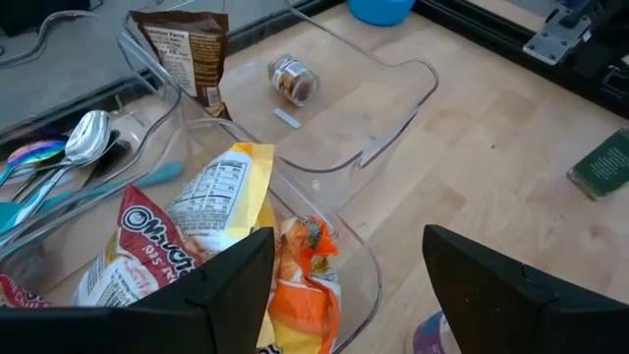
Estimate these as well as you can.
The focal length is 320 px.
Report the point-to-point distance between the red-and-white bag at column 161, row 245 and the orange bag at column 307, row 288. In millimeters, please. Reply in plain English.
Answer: Straight line: 77 millimeters.
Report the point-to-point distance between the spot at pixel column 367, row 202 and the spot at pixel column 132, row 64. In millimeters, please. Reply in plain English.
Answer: Straight line: 313 millimeters.
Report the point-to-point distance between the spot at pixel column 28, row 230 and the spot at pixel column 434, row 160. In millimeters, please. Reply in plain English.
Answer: Straight line: 385 millimeters.
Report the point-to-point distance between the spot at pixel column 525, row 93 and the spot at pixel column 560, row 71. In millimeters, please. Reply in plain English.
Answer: Straight line: 66 millimeters.
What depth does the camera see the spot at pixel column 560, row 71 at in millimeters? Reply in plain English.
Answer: Estimated at 447 millimeters.
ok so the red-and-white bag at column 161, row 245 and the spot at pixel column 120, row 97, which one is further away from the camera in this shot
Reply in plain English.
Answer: The spot at pixel column 120, row 97, I'd say.
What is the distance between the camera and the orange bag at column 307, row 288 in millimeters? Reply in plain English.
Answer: I'd say 168 millimeters.
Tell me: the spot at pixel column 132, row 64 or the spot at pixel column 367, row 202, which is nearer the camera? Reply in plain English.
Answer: The spot at pixel column 367, row 202 is nearer.
